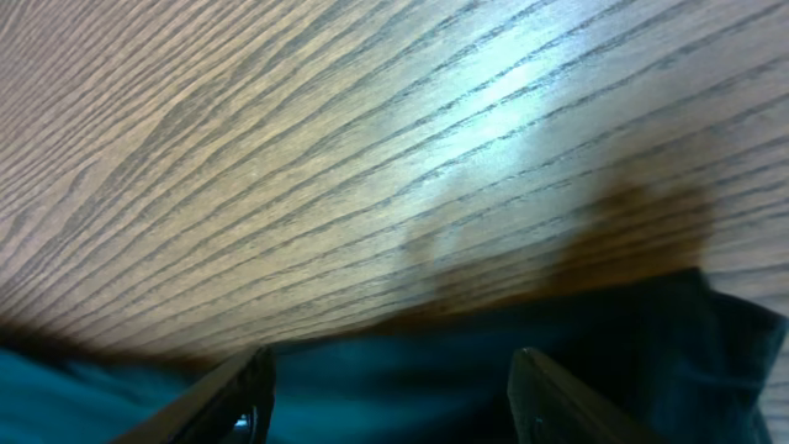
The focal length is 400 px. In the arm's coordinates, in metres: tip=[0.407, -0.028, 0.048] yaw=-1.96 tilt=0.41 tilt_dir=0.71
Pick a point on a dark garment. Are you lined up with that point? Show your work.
Dark garment: pixel (663, 343)
Going straight down, the gripper lands at: (446, 281)
Error right in the image ≈ 0.068 m
Error up in the image ≈ -0.009 m
Image right, in the arm's axes = (cos(yaw), sin(yaw)) = (cos(-1.96), sin(-1.96)) = (-0.379, -0.925)
Image up, in the arm's axes = (-sin(yaw), cos(yaw)) = (0.925, -0.379)
Move = error right × image right + error up × image up = 0.068 × (-0.379, -0.925) + (-0.009) × (0.925, -0.379) = (-0.034, -0.059) m
Goal = tip + move = (0.407, -0.028) + (-0.034, -0.059) = (0.373, -0.087) m
Distance to move = √((-0.034)² + (-0.059)²) = 0.068 m
Lined up (within 0.02 m)? 0.068 ≥ 0.02, so no
